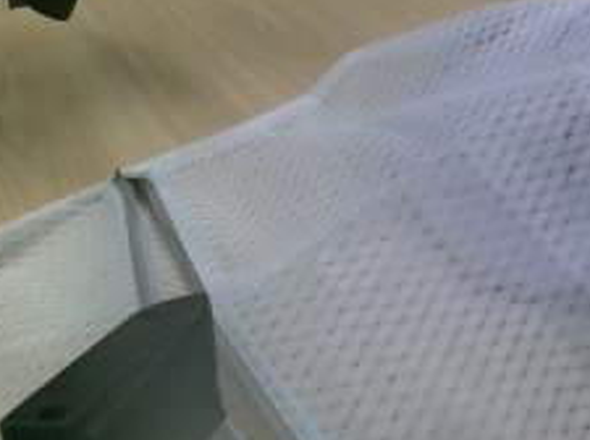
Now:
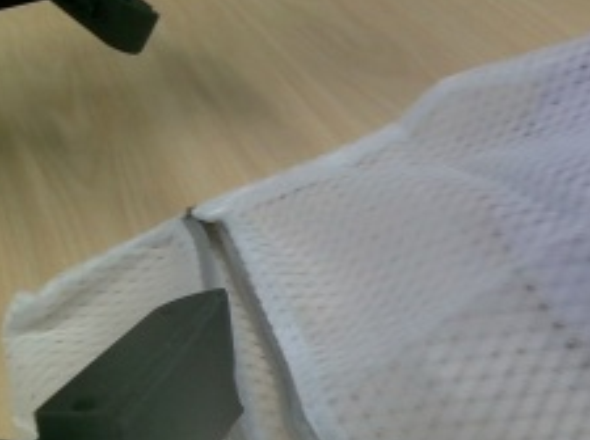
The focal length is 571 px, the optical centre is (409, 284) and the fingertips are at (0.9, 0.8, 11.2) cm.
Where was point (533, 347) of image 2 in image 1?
[407, 247]
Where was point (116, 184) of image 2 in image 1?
[50, 156]
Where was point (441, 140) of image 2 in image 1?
[349, 105]
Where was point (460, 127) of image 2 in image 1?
[364, 93]
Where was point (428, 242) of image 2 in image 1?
[329, 182]
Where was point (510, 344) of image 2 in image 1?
[387, 246]
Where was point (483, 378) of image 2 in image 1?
[364, 273]
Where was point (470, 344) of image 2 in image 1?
[354, 248]
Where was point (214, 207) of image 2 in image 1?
[140, 167]
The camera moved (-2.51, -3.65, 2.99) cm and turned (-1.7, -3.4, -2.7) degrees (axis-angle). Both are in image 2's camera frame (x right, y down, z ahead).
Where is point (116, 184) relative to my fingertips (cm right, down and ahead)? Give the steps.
Same point in image 1: (50, 156)
Lens distortion: small
Corrected for the turn = (50, 156) rotated by (1.7, 3.4, 2.7) degrees = (100, 127)
Shift in y = 127 - 184 = -57 px
Pixels from centre = 127 - 284 = -157 px
Depth = (focal length * move down - pixels from centre * move ahead) / shift = (571 * (-3.65) - (-157) * 2.99) / (-57) = (-2084.15 - (-469.43)) / (-57) = -1614.72 / (-57) = 28.3 cm
Right of the camera = (x - centre x) * depth / focal length = (116 - 409) * 28.3 / 571 = -14.5 cm
Down from the camera = (y - centre y) * depth / focal length = (184 - 284) * 28.3 / 571 = -5.0 cm
Offset = (right, down, depth) - fingertips = (-14.5, -5.0, 28.3) - (0.9, 0.8, 11.2) = (-15.4, -5.8, 17.1) cm
Between the fingers? no
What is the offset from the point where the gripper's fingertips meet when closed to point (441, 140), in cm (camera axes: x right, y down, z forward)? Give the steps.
Same point in image 1: (349, 105)
Lens distortion: small
Corrected for the turn = (349, 105) rotated by (1.7, 3.4, 2.7) degrees = (392, 85)
Shift in y = 85 - 140 = -55 px
Pixels from centre = 85 - 284 = -199 px
Depth = (focal length * move down - pixels from centre * move ahead) / shift = (571 * (-3.65) - (-199) * 2.99) / (-55) = (-2084.15 - (-595.01)) / (-55) = -1489.14 / (-55) = 27.1 cm
Right of the camera = (x - centre x) * depth / focal length = (441 - 409) * 27.1 / 571 = 1.5 cm
Down from the camera = (y - centre y) * depth / focal length = (140 - 284) * 27.1 / 571 = -6.8 cm
Offset = (right, down, depth) - fingertips = (1.5, -6.8, 27.1) - (0.9, 0.8, 11.2) = (0.6, -7.6, 15.9) cm
Between the fingers? no
